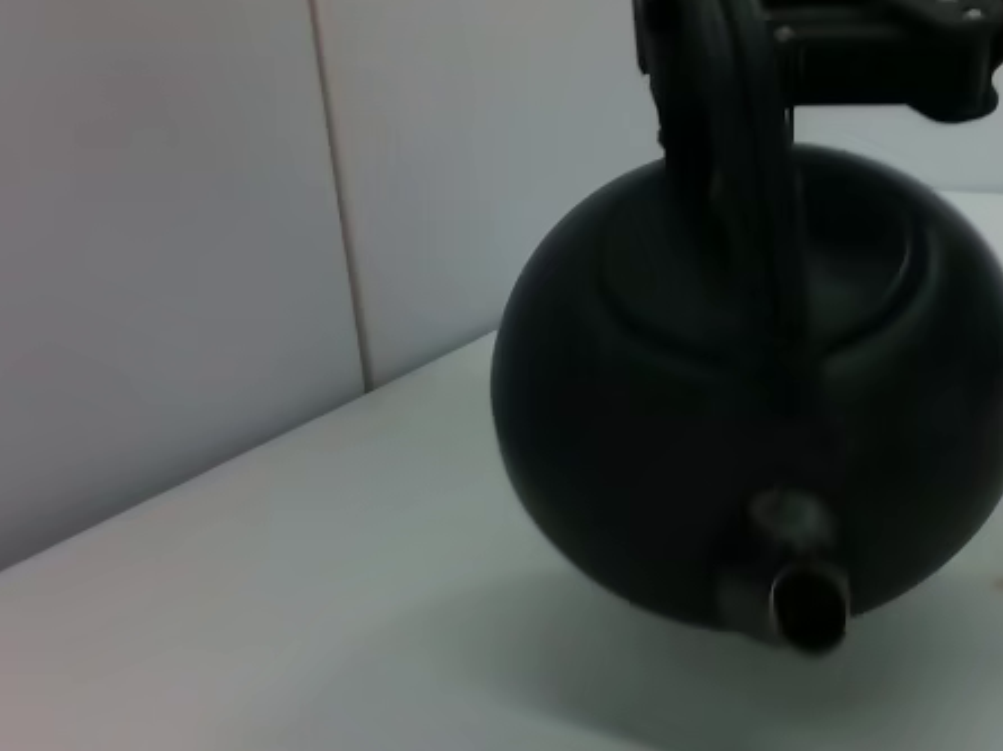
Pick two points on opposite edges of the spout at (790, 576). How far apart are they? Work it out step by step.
Actual span ≈ 3.1 cm
Edge pixels: (771, 642), (814, 497)
Span in pixels = √((814 − 771)² + (642 − 497)²) = 151 px
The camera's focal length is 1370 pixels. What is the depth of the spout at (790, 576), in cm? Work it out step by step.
Distance from the camera = focal length × actual span ÷ span in pixels = 1370 × 3.1 ÷ 151 = 28.1 cm
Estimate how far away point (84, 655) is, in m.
0.39
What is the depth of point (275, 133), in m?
0.50
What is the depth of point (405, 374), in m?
0.59
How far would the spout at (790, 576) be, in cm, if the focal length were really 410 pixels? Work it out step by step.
Distance from the camera = focal length × actual span ÷ span in pixels = 410 × 3.1 ÷ 151 = 8.4 cm
